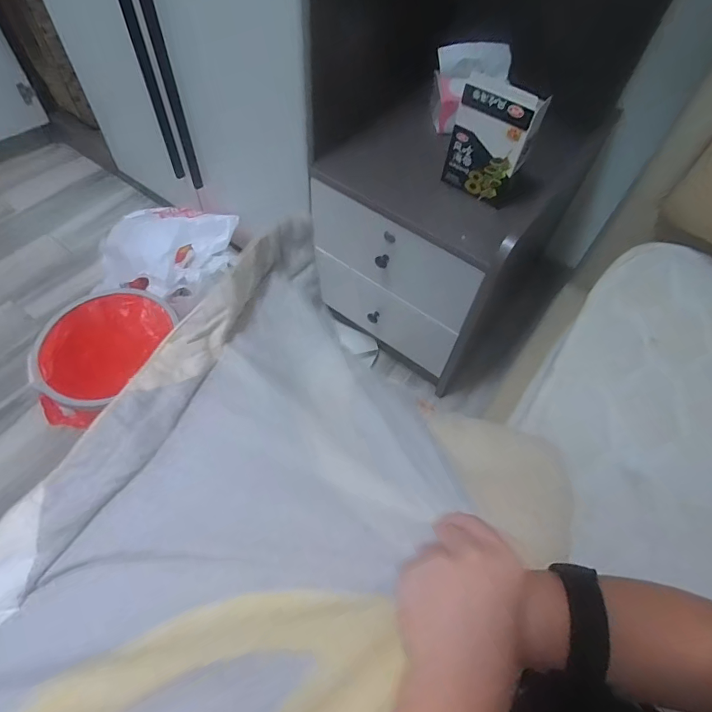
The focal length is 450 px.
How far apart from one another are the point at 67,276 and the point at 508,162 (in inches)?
44.43

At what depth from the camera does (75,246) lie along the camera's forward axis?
1254 millimetres

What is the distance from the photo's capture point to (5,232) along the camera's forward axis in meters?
1.293

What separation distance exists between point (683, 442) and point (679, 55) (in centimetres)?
69.3

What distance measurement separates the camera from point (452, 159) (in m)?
0.786

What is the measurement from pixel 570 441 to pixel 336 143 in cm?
71.0

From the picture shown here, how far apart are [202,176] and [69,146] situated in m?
0.735

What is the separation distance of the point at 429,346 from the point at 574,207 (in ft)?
1.726

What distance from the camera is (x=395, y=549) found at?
312 millimetres

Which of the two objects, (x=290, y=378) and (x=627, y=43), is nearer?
(x=290, y=378)

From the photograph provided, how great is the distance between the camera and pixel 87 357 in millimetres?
863

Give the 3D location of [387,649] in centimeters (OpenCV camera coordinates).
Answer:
(1.9, 17.7, 26.9)

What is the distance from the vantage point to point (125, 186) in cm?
140.1

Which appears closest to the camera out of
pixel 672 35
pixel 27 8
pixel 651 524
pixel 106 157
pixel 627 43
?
pixel 651 524

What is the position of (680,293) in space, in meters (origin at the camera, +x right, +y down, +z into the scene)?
(0.514, -0.099, 0.706)

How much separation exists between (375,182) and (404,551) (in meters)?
0.748

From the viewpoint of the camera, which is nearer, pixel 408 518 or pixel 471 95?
pixel 408 518

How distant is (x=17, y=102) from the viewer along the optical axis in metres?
1.343

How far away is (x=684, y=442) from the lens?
57.8 centimetres

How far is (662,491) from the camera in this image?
1.794 feet

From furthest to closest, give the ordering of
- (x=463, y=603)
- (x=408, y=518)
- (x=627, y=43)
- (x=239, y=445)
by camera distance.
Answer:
(x=627, y=43) > (x=239, y=445) > (x=408, y=518) > (x=463, y=603)

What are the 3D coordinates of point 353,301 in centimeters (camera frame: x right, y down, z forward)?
(-0.6, -12.4, 100.9)

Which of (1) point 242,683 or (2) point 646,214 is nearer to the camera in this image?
(1) point 242,683
